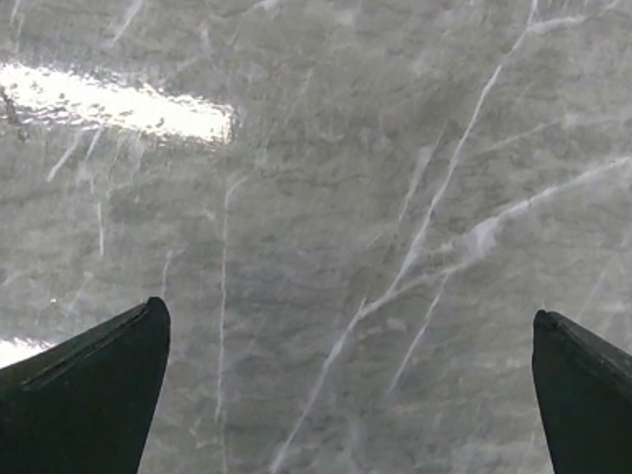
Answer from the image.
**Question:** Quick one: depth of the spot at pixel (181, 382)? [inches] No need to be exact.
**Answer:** ~10 in

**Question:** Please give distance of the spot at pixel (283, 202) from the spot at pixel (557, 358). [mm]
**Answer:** ~157 mm

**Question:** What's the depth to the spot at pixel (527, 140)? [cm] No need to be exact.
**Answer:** ~28 cm

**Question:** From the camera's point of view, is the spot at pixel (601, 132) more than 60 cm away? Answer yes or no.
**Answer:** no

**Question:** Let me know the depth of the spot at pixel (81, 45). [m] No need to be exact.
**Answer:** ~0.25 m

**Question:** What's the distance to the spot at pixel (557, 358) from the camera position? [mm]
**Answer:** ~127 mm

